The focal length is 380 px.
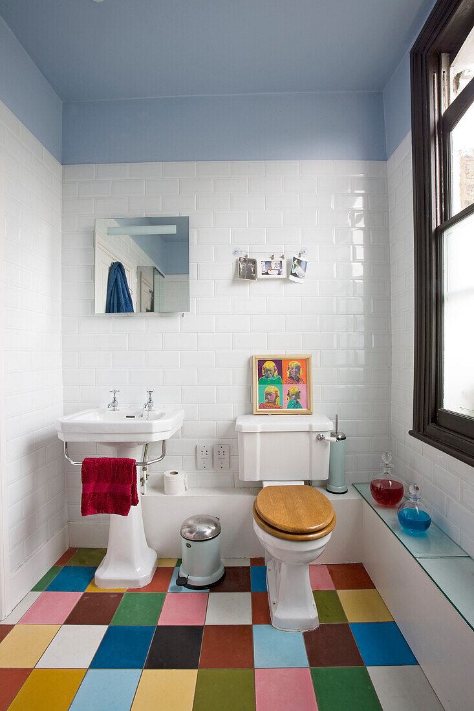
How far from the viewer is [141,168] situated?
2.31 metres

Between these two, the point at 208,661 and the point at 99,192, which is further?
the point at 99,192

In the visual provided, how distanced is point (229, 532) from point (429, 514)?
107 cm

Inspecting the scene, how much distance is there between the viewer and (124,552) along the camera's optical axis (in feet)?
6.52

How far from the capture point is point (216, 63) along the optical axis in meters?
2.05

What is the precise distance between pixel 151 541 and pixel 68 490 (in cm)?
61

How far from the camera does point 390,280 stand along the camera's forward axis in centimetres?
228

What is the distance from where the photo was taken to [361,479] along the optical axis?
7.63 ft

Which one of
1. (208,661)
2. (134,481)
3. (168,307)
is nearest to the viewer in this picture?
(208,661)

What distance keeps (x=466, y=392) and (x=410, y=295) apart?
25.8 inches

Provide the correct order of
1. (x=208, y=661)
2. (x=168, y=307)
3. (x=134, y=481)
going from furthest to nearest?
1. (x=168, y=307)
2. (x=134, y=481)
3. (x=208, y=661)

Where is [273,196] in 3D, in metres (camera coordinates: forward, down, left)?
(2.29, -0.96, -0.22)

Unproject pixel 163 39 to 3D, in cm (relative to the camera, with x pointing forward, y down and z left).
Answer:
(190, -157, 37)

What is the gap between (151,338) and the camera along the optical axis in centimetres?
230

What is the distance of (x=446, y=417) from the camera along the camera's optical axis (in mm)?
1673

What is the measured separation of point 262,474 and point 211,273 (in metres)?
1.21

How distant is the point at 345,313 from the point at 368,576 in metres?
1.45

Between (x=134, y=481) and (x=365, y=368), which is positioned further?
(x=365, y=368)

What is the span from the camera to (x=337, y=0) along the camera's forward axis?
5.59 feet

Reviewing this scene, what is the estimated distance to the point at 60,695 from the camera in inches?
52.2

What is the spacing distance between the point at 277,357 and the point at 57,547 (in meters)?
1.68

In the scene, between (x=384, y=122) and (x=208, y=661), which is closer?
(x=208, y=661)

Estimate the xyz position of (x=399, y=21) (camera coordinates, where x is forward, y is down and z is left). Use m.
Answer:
(1.82, -1.59, -0.78)
